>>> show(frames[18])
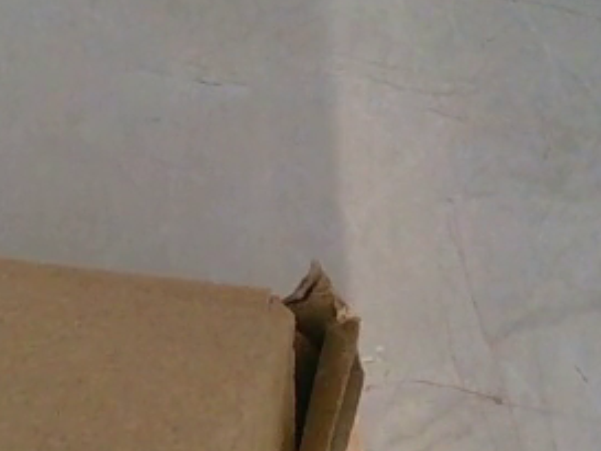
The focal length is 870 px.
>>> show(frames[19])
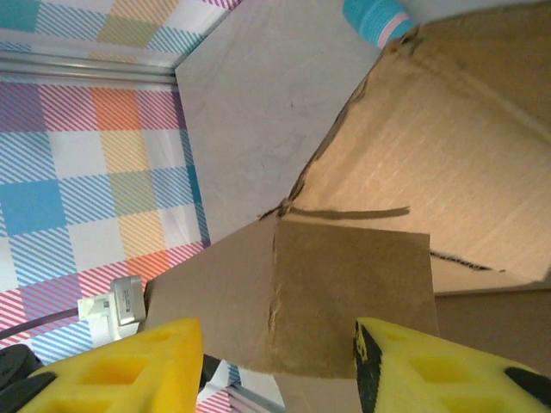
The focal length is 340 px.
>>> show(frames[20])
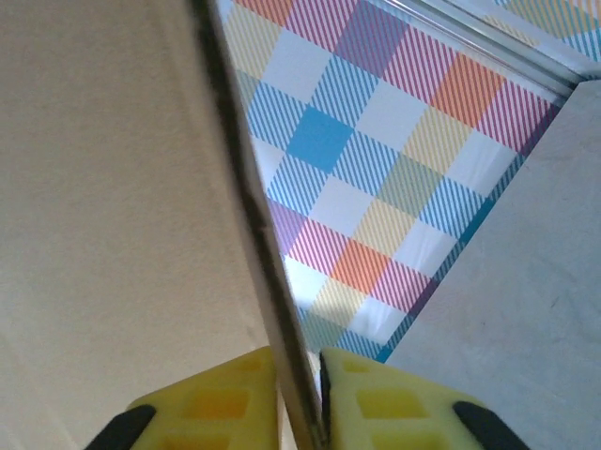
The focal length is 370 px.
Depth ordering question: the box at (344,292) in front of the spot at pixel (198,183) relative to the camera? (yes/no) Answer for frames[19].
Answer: Yes.
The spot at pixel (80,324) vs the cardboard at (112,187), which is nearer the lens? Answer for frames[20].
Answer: The cardboard at (112,187).
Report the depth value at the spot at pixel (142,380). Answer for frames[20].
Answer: 16.1 cm.
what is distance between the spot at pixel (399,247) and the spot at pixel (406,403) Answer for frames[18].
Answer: 4.5 cm.
